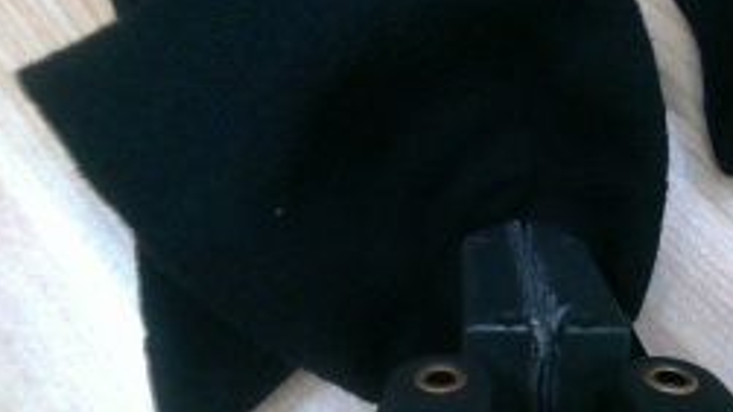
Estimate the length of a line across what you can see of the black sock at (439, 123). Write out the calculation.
Actual size ≈ 7.9 cm
Opposite edges: (131, 224), (650, 55)
Apparent size = sqrt((650 - 131)^2 + (224 - 55)^2) = 546 px
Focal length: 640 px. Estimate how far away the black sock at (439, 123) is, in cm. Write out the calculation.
Distance = focal length * actual size / apparent size = 640 * 7.9 / 546 = 9.3 cm
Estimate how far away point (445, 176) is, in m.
0.101
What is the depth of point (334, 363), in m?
0.094
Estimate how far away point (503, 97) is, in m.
0.099
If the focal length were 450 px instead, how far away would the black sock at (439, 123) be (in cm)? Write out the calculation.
Distance = focal length * actual size / apparent size = 450 * 7.9 / 546 = 6.5 cm
